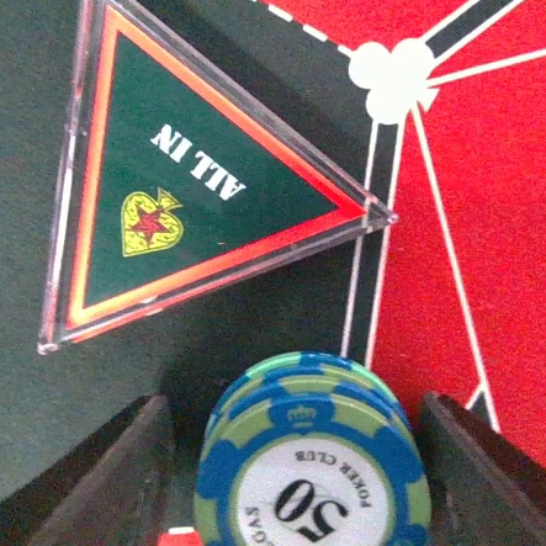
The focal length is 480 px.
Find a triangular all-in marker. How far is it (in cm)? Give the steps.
Position in the image: (191, 194)
Opposite edges: (63, 159), (377, 200)
Apparent size = √((377 − 63)² + (200 − 159)²) = 317 px
True size ≈ 6.1 cm
Depth = focal length × true size ÷ apparent size = 480 × 6.1 ÷ 317 = 9.2 cm
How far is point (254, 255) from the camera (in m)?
0.09
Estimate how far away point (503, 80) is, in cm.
9.1
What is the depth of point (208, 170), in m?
0.09
